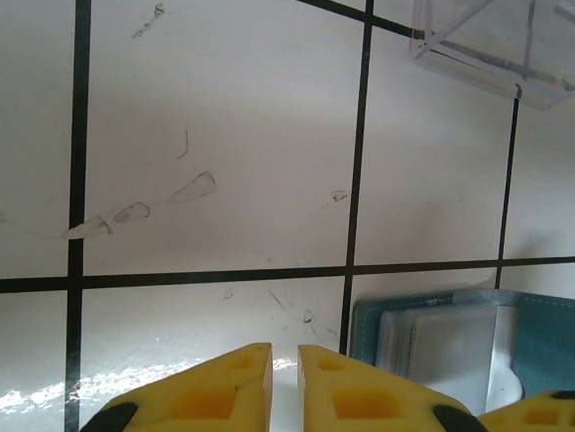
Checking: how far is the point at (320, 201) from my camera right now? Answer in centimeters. Somewhere near 15.1 centimeters.
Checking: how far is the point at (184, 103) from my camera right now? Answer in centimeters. Somewhere near 12.3 centimeters.
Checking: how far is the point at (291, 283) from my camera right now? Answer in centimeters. Somewhere near 14.8 centimeters.
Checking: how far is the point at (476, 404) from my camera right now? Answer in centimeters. Somewhere near 19.0 centimeters.
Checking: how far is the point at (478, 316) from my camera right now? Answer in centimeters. Somewhere near 18.7 centimeters.
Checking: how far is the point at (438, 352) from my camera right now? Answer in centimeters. Somewhere near 17.4 centimeters.
